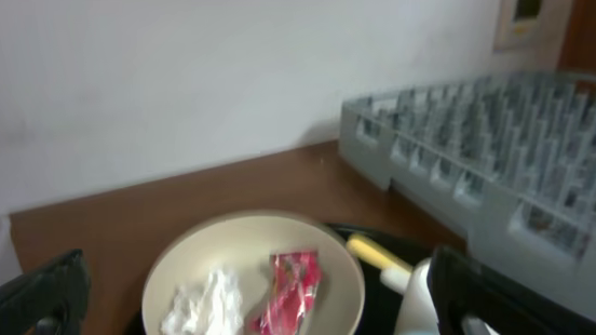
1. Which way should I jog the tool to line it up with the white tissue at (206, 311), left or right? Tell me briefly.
To reach the white tissue at (206, 311), the hand has to go left.
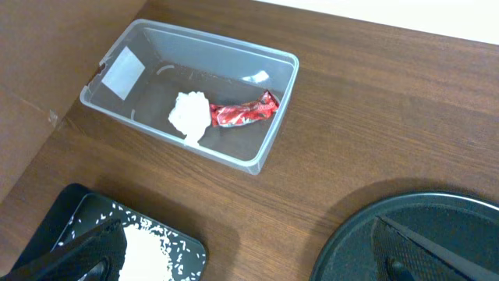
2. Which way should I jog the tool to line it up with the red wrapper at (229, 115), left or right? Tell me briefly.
To reach the red wrapper at (229, 115), the hand has to go left.
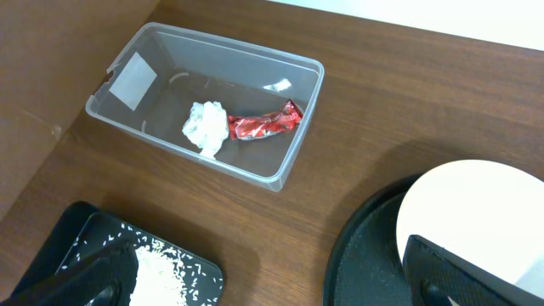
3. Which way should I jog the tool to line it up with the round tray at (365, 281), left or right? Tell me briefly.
To reach the round tray at (365, 281), the hand has to go right.
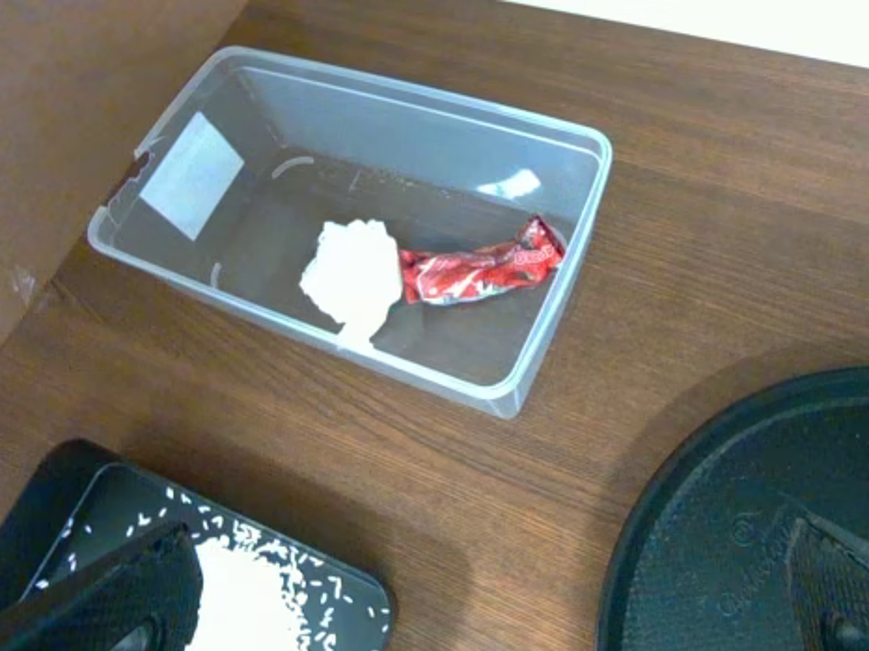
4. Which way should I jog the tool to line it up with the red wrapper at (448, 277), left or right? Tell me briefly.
To reach the red wrapper at (448, 277), the hand has to go left.
